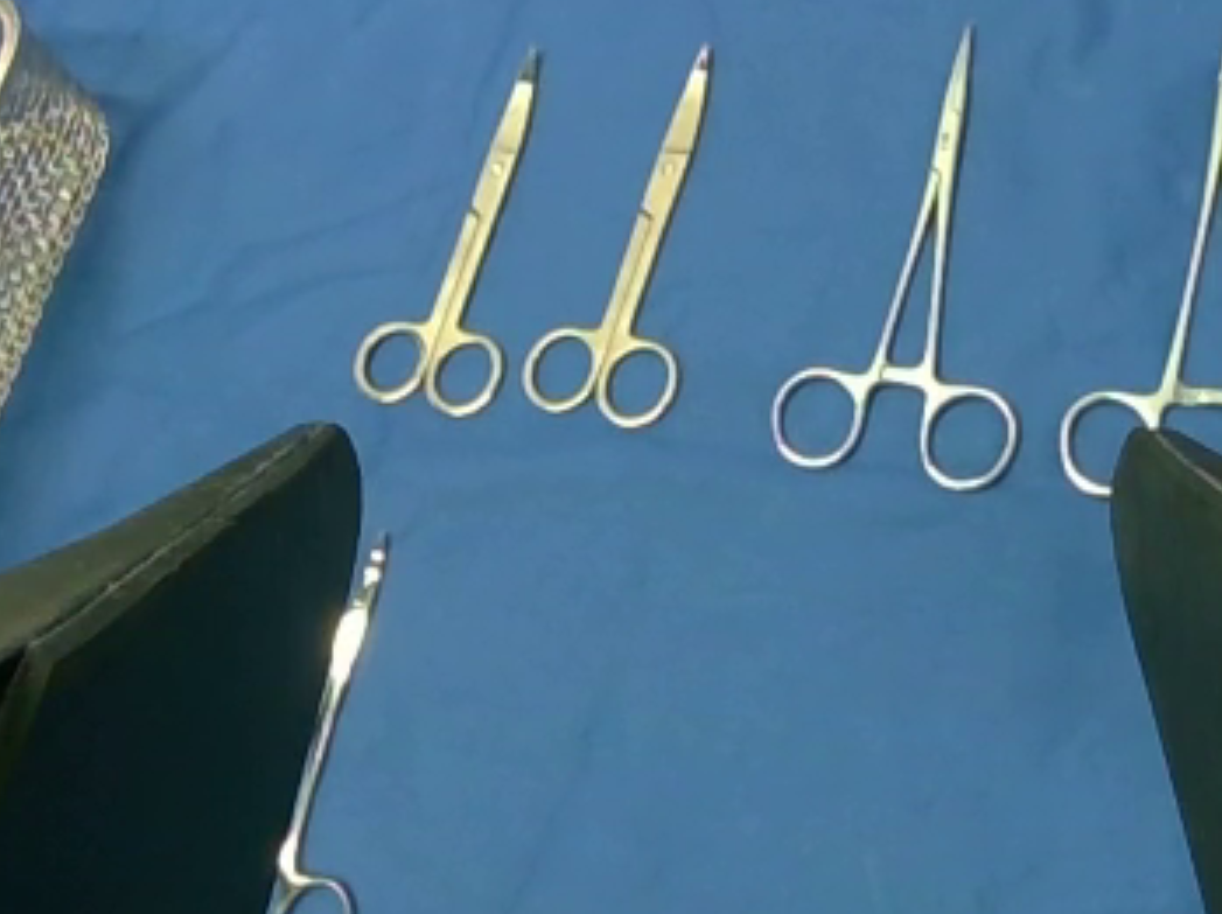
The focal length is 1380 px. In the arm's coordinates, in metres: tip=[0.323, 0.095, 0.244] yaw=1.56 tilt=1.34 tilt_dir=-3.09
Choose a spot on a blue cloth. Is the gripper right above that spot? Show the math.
Blue cloth: pixel (747, 789)
Going straight down, the gripper lands at: (970, 737)
Gap right in the picture: about -0.060 m
Gap up in the picture: about -0.011 m
Picture right, in the arm's axes = (cos(yaw), sin(yaw)) = (cos(1.56), sin(1.56)) = (0.011, 1.000)
Picture up, in the arm's axes = (-sin(yaw), cos(yaw)) = (-1.000, 0.011)
Move = gap right * picture right + gap up * picture up = -0.060 * (0.011, 1.000) + (-0.011) * (-1.000, 0.011) = (0.010, -0.060) m
Target = tip + move = (0.323, 0.095) + (0.010, -0.060) = (0.333, 0.035) m
Length of the move = sqrt(0.010^2 + (-0.060)^2) = 0.061 m
Lined up (within 0.02 m)? 0.061 >= 0.02, so no
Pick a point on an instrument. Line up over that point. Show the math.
Instrument: pixel (933, 229)
Going straight down, the gripper lands at: (970, 737)
Gap right in the picture: about -0.001 m
Gap up in the picture: about 0.152 m
Picture right, in the arm's axes = (cos(yaw), sin(yaw)) = (cos(1.56), sin(1.56)) = (0.011, 1.000)
Picture up, in the arm's axes = (-sin(yaw), cos(yaw)) = (-1.000, 0.011)
Move = gap right * picture right + gap up * picture up = -0.001 * (0.011, 1.000) + 0.152 * (-1.000, 0.011) = (-0.152, 0.001) m
Target = tip + move = (0.323, 0.095) + (-0.152, 0.001) = (0.171, 0.096) m
Length of the move = sqrt((-0.152)^2 + 0.001^2) = 0.152 m
Lined up before moving (within 0.02 m)? 0.152 >= 0.02, so no
